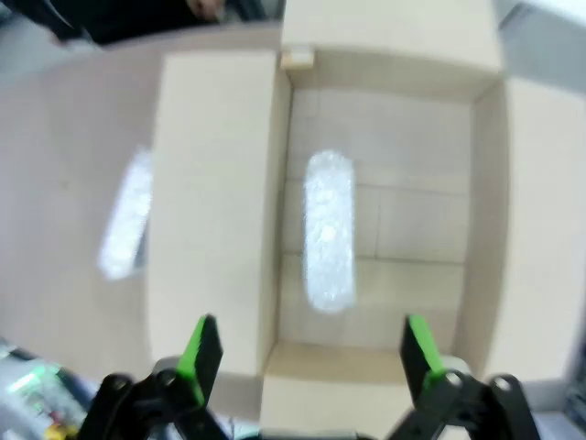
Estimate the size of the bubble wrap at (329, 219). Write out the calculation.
True span ≈ 17.0 cm
Opposite edges: (329, 150), (329, 313)
Span in pixels = 313 − 150 = 163 px
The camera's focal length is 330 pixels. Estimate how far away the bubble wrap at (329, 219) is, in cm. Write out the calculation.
Depth = focal length × true span / span in pixels = 330 × 17.0 / 163 = 34.4 cm
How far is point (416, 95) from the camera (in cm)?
38.5
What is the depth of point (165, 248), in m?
0.320
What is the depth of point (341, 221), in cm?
33.6
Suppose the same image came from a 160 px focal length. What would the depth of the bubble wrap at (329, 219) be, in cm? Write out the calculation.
Depth = focal length × true span / span in pixels = 160 × 17.0 / 163 = 16.7 cm
